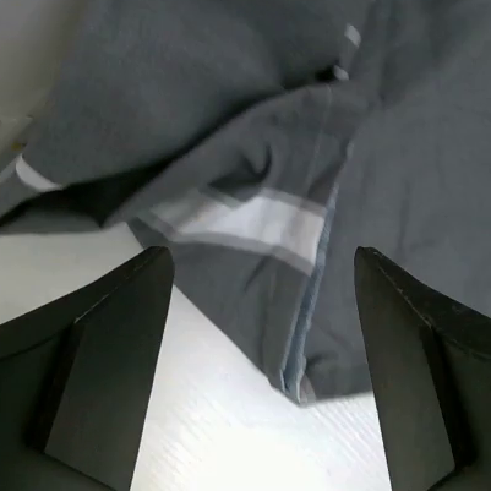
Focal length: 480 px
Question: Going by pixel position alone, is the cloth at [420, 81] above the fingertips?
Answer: yes

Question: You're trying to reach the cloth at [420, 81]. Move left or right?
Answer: right

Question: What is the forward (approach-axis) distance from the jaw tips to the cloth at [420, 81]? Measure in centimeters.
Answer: roughly 15.8 cm

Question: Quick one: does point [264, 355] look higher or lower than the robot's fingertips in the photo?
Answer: lower

